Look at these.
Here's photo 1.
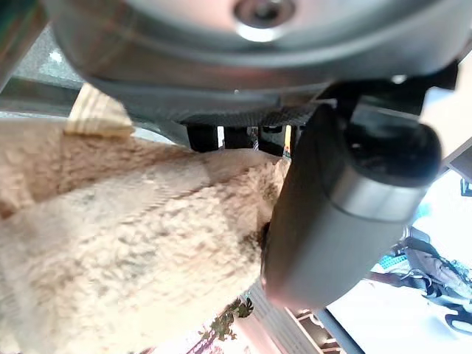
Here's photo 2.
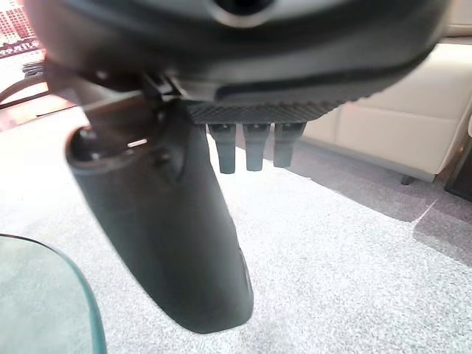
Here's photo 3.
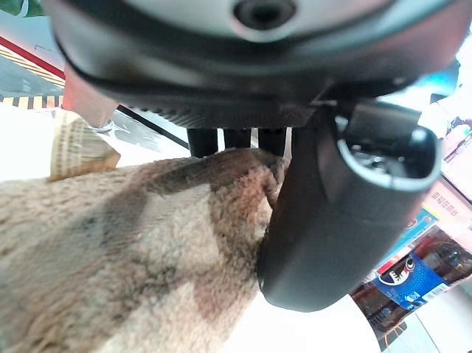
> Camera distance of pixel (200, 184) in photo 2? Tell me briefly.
I'd estimate 66 millimetres.
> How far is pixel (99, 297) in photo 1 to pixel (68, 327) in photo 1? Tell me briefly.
It comes to 13 millimetres.
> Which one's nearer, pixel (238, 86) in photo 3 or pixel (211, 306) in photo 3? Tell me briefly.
It's pixel (238, 86) in photo 3.
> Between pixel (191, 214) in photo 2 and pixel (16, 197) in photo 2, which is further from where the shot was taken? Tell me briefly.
Probably pixel (16, 197) in photo 2.
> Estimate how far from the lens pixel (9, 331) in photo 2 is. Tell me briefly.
Close to 146 millimetres.
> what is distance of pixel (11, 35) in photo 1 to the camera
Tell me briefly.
Close to 188 millimetres.
